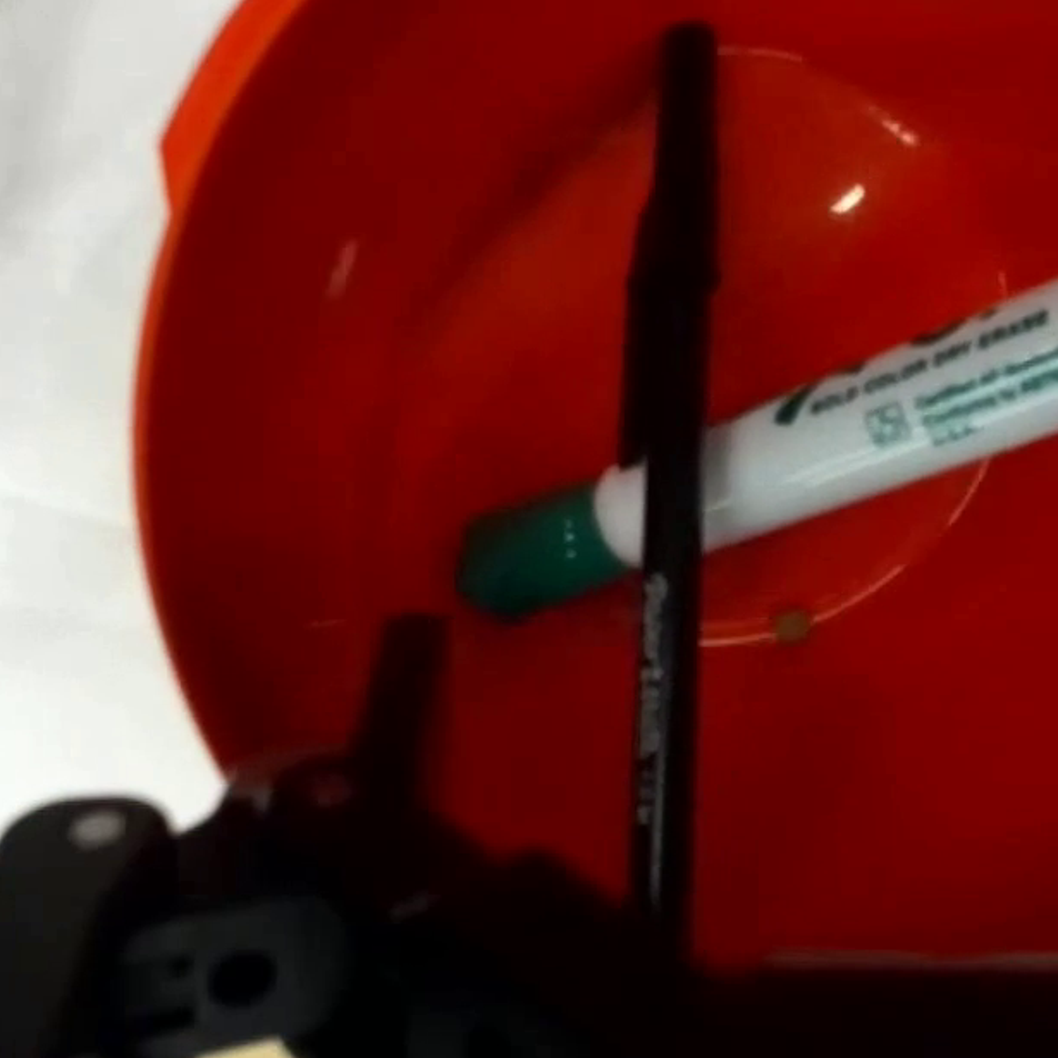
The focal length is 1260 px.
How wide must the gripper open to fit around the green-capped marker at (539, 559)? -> About 1.5 cm
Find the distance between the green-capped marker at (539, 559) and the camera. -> About 18.8 cm
